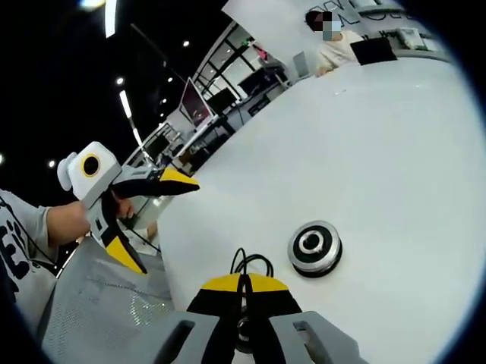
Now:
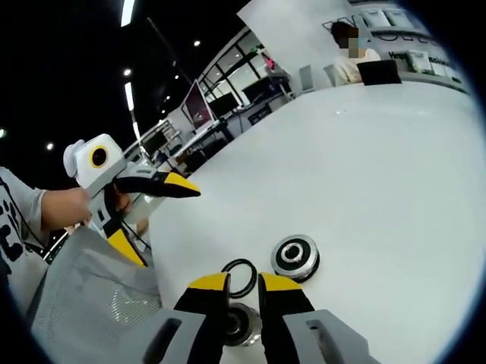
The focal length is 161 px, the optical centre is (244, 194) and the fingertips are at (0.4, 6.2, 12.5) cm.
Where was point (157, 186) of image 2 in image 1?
[154, 185]
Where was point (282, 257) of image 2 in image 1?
[300, 248]
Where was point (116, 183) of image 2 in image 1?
[114, 190]
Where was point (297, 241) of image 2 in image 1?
[315, 228]
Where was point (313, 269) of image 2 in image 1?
[336, 259]
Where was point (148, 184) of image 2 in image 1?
[145, 185]
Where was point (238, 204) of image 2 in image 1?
[246, 195]
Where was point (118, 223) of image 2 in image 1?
[116, 230]
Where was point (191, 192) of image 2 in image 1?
[189, 187]
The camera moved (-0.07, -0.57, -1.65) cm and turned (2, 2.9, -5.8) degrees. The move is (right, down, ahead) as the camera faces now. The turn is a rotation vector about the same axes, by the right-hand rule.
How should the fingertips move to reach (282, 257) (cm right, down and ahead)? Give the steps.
Match in image 1: (300, 248)
Lens distortion: small
Without the rotation = (300, 248) rotated by (-2, -2.9, 5.8) degrees = (286, 258)
Shift in x = 286 − 282 = 4 px, too small to triangulate
Estimated depth ≈ 13.1 cm
Right of the camera ≈ 3.3 cm
Down from the camera ≈ 5.6 cm
Offset = (right, down, depth) − fingertips = (3.3, 5.6, 13.1) − (0.4, 6.2, 12.5) = (2.9, -0.6, 0.6) cm
Between the fingers? maybe
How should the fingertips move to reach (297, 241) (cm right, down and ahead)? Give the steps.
Match in image 1: (315, 228)
Lens distortion: small
Without the rotation = (315, 228) rotated by (-2, -2.9, 5.8) degrees = (302, 240)
Shift in x = 302 − 297 = 5 px, too small to triangulate
Estimated depth ≈ 13.5 cm
Right of the camera ≈ 4.8 cm
Down from the camera ≈ 4.3 cm
Offset = (right, down, depth) − fingertips = (4.8, 4.3, 13.5) − (0.4, 6.2, 12.5) = (4.4, -1.9, 1.0) cm
Between the fingers? no
